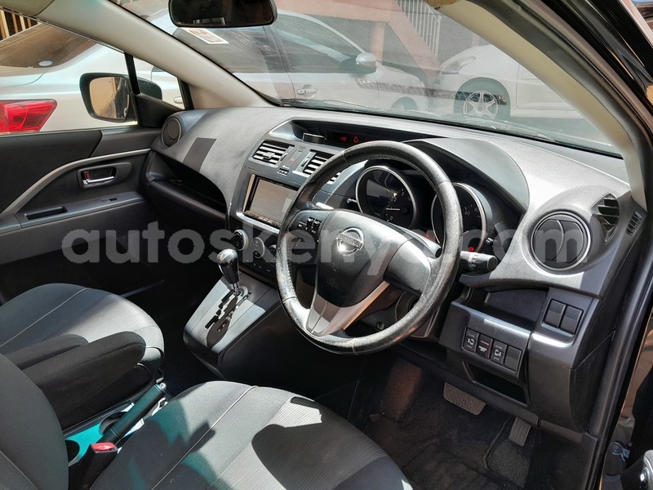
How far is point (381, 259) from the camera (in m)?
0.84
